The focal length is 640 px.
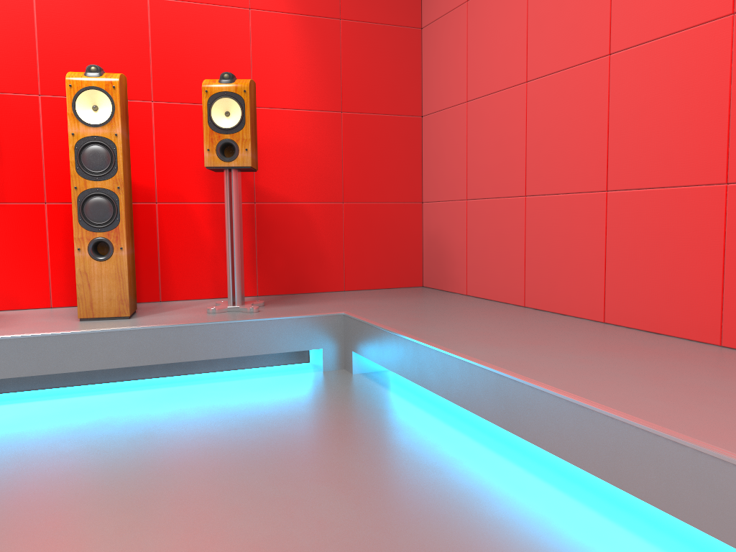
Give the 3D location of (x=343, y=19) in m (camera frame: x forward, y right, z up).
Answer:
(3.50, -0.14, 1.41)

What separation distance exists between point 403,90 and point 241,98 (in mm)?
1217

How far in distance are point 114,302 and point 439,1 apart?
2.32 m

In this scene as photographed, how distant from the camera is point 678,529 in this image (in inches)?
52.7

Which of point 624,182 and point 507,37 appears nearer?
point 624,182

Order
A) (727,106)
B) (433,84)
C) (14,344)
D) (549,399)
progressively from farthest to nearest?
(433,84)
(14,344)
(727,106)
(549,399)

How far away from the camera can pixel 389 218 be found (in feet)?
12.1

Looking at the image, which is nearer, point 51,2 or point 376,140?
point 51,2

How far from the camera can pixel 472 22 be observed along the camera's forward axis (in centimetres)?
319

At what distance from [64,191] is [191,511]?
2.12 m

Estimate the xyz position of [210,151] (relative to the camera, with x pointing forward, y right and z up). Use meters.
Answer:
(2.77, -0.69, 0.54)

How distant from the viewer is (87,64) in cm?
303

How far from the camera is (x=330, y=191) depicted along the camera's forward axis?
3549 mm

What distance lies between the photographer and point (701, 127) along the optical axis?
2.00m

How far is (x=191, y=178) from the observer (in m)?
3.26

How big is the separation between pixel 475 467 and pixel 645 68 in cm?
149

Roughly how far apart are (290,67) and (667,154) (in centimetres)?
204

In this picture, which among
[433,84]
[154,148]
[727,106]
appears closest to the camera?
[727,106]

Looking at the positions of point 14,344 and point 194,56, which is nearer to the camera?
point 14,344

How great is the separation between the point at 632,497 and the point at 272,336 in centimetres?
158

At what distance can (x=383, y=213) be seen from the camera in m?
3.68

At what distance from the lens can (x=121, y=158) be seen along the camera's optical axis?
2622 millimetres

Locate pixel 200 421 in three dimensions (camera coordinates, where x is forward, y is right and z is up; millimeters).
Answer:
(2099, -553, -479)
